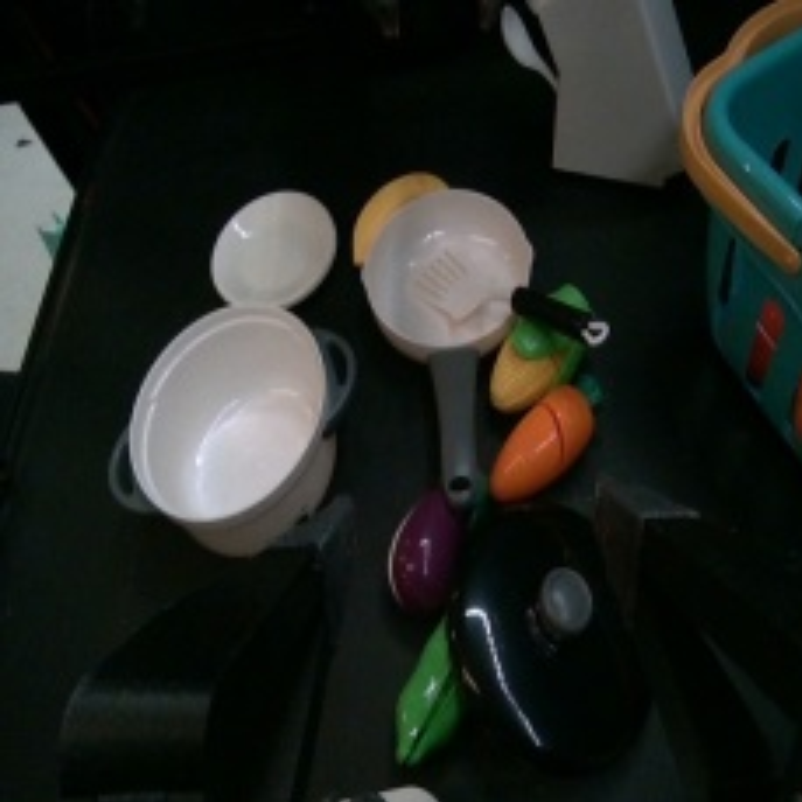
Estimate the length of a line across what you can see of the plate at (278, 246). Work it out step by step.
Actual size ≈ 9.4 cm
Opposite edges: (215, 250), (334, 250)
Size in pixels = 334 − 215 = 119 px
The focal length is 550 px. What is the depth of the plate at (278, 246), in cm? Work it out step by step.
Distance from the camera = focal length × actual size ÷ size in pixels = 550 × 9.4 ÷ 119 = 43.4 cm
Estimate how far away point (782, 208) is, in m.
0.24
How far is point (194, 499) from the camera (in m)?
0.33
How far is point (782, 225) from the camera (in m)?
0.24
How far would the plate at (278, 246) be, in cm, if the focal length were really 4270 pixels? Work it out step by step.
Distance from the camera = focal length × actual size ÷ size in pixels = 4270 × 9.4 ÷ 119 = 337.3 cm
